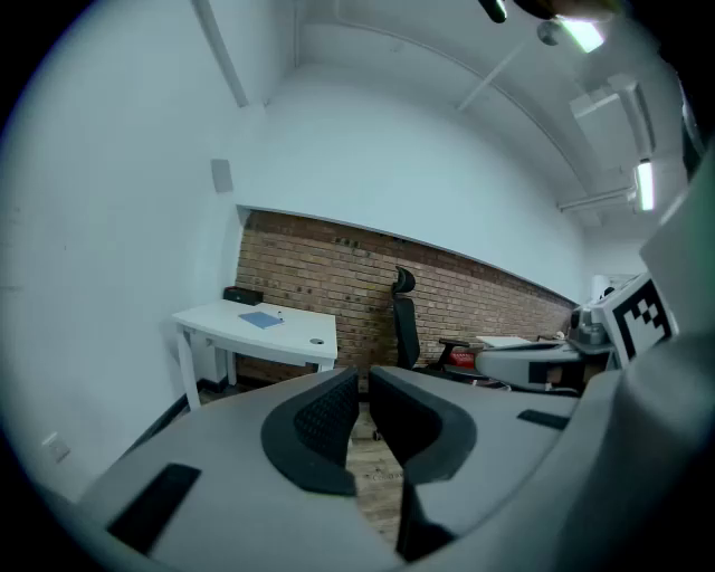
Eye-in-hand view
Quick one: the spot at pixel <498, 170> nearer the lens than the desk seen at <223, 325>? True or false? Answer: false
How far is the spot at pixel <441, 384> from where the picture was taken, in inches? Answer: ~2.8 in
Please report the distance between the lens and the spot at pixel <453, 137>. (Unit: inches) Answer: ~46.1 in
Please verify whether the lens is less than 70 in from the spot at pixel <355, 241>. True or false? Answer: true
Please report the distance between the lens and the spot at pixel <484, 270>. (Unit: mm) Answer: ~1476 mm
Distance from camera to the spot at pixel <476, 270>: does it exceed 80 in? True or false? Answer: false
